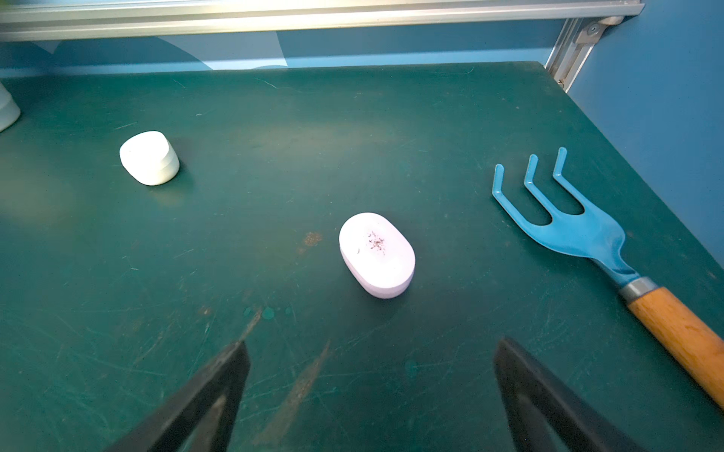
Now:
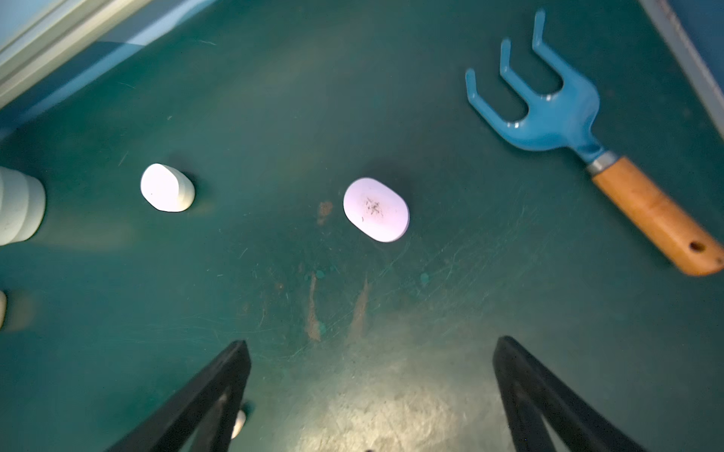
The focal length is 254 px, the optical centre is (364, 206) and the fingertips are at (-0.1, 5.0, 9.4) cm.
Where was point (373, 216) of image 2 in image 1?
[372, 252]
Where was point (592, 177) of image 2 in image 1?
[630, 303]
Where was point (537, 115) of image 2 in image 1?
[561, 226]
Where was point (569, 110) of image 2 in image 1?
[594, 231]
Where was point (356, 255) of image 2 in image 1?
[328, 304]
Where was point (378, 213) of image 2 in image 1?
[380, 250]
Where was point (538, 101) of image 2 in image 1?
[561, 215]
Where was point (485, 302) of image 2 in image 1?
[494, 439]
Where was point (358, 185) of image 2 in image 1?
[365, 216]
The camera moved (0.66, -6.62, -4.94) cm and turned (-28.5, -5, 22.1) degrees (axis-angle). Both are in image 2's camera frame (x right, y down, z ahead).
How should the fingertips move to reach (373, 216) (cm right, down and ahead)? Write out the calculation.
Match in image 1: (372, 252)
Lens distortion: small
With the camera's turn undone = (372, 252) rotated by (28.5, 5, -22.1) degrees = (387, 114)
Shift in y = 114 - 216 = -102 px
Pixels from centre = 114 - 206 = -92 px
Depth = (focal length * move down - pixels from centre * move ahead) / shift = (254 * (-6.62) - (-92) * (-4.94)) / (-102) = (-1681.48 - 454.48) / (-102) = -2135.96 / (-102) = 20.9 cm
Right of the camera = (x - centre x) * depth / focal length = (373 - 364) * 20.9 / 254 = 0.7 cm
Down from the camera = (y - centre y) * depth / focal length = (216 - 206) * 20.9 / 254 = 0.8 cm
From the fingertips = (right, down, depth) - fingertips = (0.7, 0.8, 20.9) - (-0.1, 5.0, 9.4) = (0.8, -4.2, 11.5) cm
Would the fingertips close on that exact spot? no
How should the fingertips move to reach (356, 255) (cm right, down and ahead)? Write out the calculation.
Match in image 1: (328, 304)
Lens distortion: small
With the camera's turn undone = (328, 304) rotated by (28.5, 5, -22.1) degrees = (365, 177)
Shift in y = 177 - 255 = -78 px
Pixels from centre = 177 - 206 = -29 px
Depth = (focal length * move down - pixels from centre * move ahead) / shift = (254 * (-6.62) - (-29) * (-4.94)) / (-78) = (-1681.48 - 143.26) / (-78) = -1824.74 / (-78) = 23.4 cm
Right of the camera: about -0.8 cm
Down from the camera: about 4.2 cm
From the fingertips = (right, down, depth) - fingertips = (-0.8, 4.2, 23.4) - (-0.1, 5.0, 9.4) = (-0.7, -0.8, 14.0) cm
Would the fingertips close on that exact spot? no
